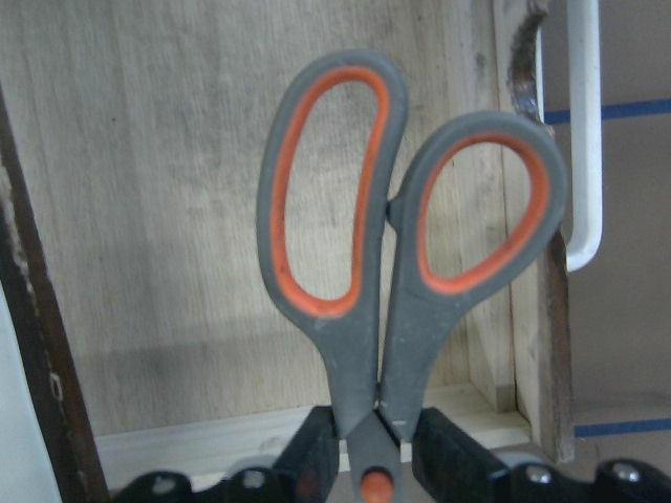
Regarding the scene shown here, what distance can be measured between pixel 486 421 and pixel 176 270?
0.551ft

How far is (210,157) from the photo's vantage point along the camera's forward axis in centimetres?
23.7

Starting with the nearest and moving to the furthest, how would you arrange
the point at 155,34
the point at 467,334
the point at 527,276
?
the point at 527,276
the point at 155,34
the point at 467,334

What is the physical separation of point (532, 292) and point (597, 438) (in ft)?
0.842

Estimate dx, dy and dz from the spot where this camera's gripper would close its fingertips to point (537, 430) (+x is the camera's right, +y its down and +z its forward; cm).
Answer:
(7.7, 2.1, 5.6)

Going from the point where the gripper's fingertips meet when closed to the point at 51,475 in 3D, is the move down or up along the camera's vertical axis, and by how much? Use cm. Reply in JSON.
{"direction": "down", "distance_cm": 1.9}

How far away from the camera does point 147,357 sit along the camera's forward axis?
0.251 m

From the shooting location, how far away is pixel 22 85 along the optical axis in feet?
0.735

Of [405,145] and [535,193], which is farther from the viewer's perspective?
[405,145]

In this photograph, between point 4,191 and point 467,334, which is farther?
point 467,334

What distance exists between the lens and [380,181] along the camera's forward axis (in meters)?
0.125

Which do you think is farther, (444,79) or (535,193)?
(444,79)

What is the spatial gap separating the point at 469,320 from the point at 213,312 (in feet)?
0.436

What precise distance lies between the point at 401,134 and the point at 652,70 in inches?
12.10

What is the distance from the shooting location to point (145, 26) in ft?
0.736

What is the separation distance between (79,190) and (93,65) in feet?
0.192

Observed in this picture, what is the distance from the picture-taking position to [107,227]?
9.37 inches

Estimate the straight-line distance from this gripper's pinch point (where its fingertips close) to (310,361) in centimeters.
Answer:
10.2

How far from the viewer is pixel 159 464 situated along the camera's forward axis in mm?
235

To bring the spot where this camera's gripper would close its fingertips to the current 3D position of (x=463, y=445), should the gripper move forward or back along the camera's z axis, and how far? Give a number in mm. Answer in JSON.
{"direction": "back", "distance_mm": 36}

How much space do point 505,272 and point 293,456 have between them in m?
0.073

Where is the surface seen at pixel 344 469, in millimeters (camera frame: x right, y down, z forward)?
(2, 70, 157)

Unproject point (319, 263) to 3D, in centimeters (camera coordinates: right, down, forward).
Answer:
(-0.9, 0.5, 25.1)

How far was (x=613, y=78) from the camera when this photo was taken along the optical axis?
1.105 ft

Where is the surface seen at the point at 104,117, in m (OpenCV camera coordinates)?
(-0.110, -0.064, 0.229)

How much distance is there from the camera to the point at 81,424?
175mm

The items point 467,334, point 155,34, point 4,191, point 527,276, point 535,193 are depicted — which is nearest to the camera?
point 535,193
